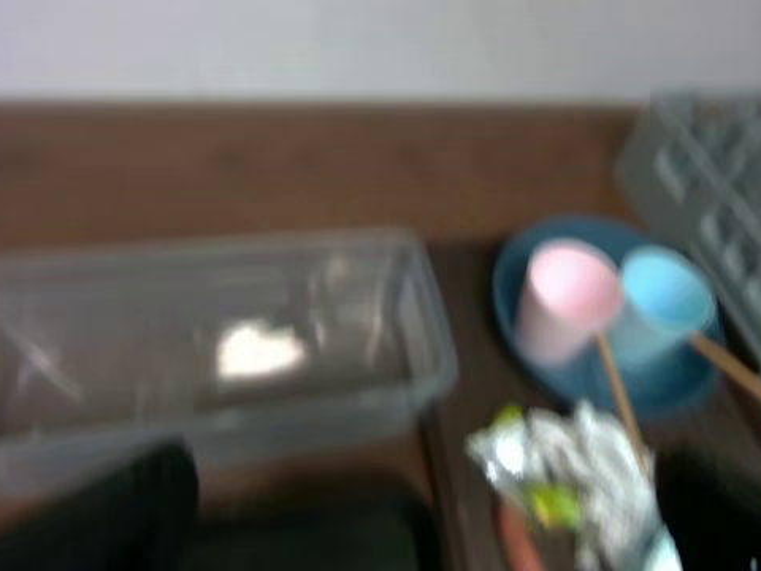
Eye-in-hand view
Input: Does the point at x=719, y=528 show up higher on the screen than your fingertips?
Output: No.
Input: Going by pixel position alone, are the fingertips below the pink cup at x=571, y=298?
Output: Yes.
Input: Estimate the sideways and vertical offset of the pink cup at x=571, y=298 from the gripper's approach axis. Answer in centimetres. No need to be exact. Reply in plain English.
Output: To line the gripper up with the pink cup at x=571, y=298 in its own frame, it should move 12 centimeters to the right and 13 centimeters down.
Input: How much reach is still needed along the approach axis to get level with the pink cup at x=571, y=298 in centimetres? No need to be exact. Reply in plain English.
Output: Ignoring sideways offset, the pink cup at x=571, y=298 is ahead of the fingertips along the tool axis by 31 centimeters.
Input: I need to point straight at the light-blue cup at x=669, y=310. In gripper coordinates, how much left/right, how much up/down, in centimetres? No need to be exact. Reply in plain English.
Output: The alignment correction needed for the light-blue cup at x=669, y=310 in the gripper frame is 21 centimeters to the right and 14 centimeters down.
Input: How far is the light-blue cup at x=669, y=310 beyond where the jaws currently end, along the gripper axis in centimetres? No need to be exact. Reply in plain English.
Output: The light-blue cup at x=669, y=310 lies ahead of the gripper tips, along the gripper axis, by 31 centimeters.
